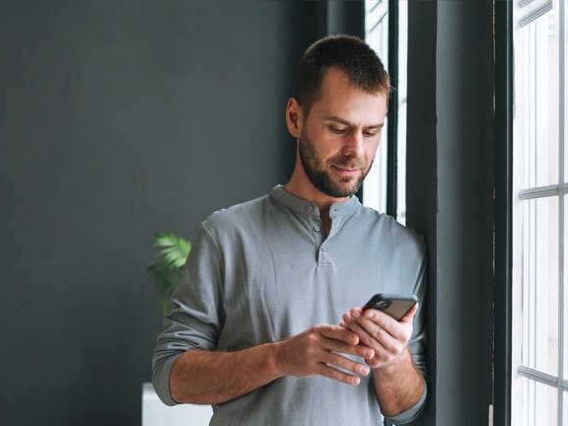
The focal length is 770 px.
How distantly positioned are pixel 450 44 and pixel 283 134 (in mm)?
2587

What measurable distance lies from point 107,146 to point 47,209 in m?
0.47

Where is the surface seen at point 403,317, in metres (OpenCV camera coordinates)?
(0.22, 0.19, 1.44)

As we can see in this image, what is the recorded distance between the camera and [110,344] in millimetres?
4202

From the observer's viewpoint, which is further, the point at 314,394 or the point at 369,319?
the point at 314,394

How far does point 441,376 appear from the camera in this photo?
173 cm

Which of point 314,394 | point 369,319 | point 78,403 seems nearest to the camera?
point 369,319

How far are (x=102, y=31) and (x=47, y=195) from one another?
0.96 m

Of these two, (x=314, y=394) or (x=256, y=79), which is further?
(x=256, y=79)

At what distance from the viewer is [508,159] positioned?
5.66 feet

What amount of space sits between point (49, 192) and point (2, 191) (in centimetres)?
25

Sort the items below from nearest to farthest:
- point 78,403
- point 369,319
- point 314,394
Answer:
1. point 369,319
2. point 314,394
3. point 78,403

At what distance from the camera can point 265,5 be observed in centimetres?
443

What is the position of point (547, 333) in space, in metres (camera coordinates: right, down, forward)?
(0.55, 0.25, 1.61)

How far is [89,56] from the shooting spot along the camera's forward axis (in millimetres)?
4256

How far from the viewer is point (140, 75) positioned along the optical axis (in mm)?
4284

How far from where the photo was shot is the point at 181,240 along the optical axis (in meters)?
3.83

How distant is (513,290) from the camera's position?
1714 millimetres

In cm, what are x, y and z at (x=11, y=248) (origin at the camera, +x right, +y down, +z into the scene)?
(-147, 19, 415)

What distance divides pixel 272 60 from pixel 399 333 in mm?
3182

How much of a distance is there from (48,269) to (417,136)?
280cm

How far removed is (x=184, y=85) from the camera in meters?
4.30

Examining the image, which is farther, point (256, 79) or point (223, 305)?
point (256, 79)
